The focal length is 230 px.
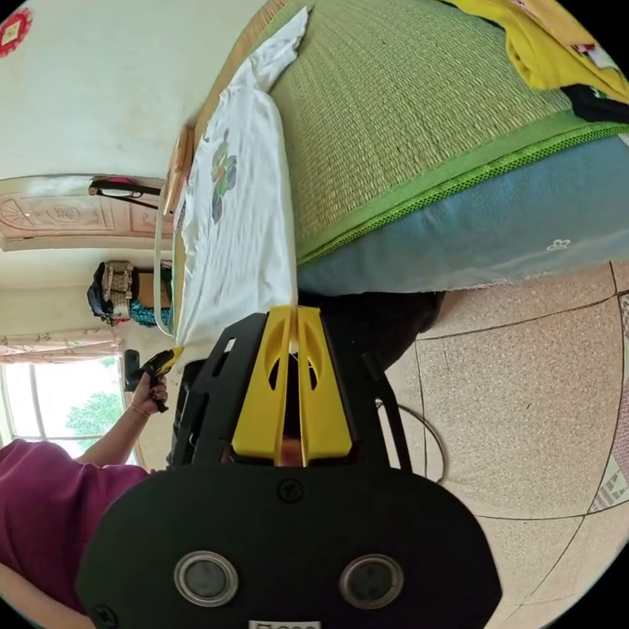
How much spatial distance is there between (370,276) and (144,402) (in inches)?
23.73

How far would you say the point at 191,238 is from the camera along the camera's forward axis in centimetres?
58.6

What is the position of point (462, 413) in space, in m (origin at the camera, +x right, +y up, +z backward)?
(0.419, -0.273, -0.540)

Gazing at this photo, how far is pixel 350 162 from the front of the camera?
16.6 centimetres

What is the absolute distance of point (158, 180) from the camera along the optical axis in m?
1.011

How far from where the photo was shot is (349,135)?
6.48 inches

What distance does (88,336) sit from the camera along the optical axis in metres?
1.908

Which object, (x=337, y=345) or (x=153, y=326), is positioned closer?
(x=337, y=345)

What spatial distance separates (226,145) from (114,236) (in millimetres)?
1943

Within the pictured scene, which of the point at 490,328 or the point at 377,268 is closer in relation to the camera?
the point at 377,268

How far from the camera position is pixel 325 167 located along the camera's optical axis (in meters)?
0.187

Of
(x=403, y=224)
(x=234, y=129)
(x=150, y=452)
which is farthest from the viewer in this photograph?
(x=150, y=452)

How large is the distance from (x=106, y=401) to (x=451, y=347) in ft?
11.560

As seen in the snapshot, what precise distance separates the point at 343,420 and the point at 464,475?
0.769 metres

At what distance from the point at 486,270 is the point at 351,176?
13.4cm

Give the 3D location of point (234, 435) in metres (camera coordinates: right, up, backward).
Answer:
(-0.023, -0.036, -0.060)

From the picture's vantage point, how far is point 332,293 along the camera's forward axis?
0.870 feet

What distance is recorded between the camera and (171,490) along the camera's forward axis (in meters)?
0.038

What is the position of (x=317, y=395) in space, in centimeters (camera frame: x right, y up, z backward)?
(0.1, -2.7, -7.4)

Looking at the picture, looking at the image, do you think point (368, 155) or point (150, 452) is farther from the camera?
point (150, 452)

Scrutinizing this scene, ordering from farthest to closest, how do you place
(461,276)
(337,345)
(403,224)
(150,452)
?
(150,452) → (461,276) → (403,224) → (337,345)

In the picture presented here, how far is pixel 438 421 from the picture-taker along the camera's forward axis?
0.594 metres

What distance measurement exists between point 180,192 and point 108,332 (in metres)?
2.445
